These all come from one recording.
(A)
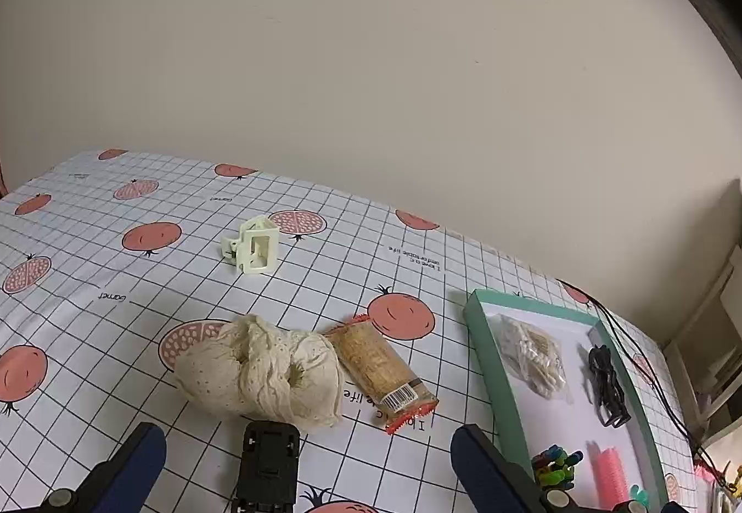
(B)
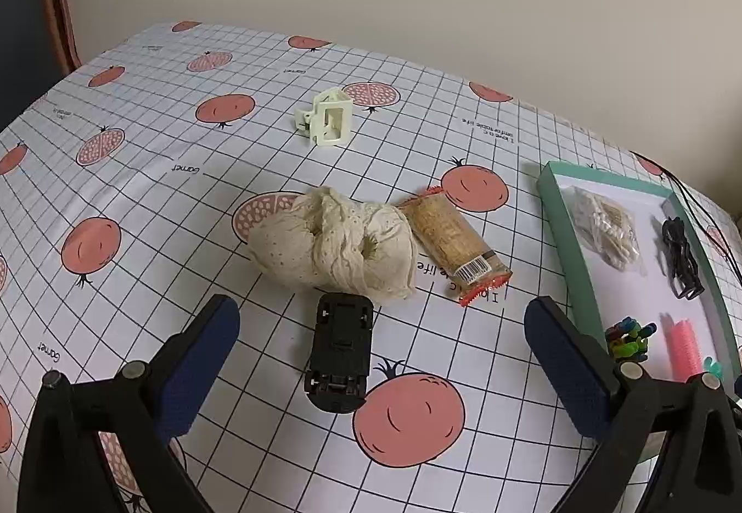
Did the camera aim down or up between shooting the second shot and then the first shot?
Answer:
Up.
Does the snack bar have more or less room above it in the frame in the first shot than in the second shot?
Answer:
More.
